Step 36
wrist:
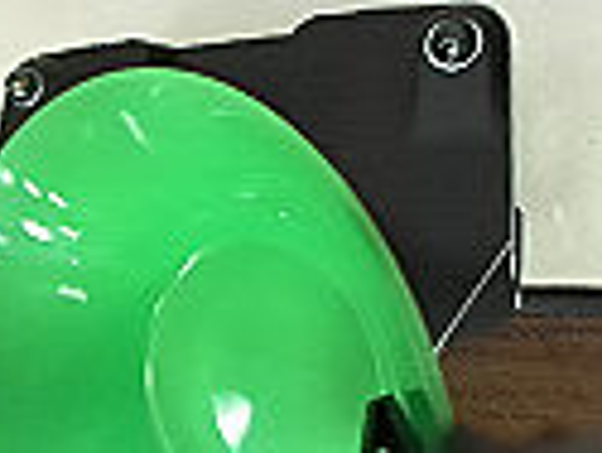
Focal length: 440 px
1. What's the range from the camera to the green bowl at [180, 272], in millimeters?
190 millimetres.
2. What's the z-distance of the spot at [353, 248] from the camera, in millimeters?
132 millimetres.
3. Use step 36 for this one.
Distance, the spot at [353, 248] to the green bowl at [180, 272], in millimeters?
90 millimetres.
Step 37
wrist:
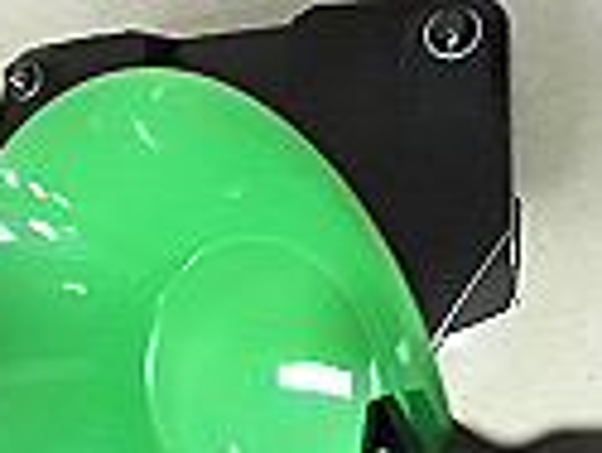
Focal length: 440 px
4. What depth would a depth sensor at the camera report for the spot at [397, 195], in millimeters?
408 millimetres.
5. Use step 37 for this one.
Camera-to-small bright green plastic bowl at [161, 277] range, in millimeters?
190 millimetres.
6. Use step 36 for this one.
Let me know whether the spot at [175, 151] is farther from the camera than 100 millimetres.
Yes.
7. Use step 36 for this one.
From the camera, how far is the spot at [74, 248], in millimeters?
189 millimetres.
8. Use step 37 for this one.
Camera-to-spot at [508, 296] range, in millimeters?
412 millimetres.
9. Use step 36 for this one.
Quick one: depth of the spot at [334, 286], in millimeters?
162 millimetres.
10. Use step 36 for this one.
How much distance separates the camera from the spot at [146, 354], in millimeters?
191 millimetres.
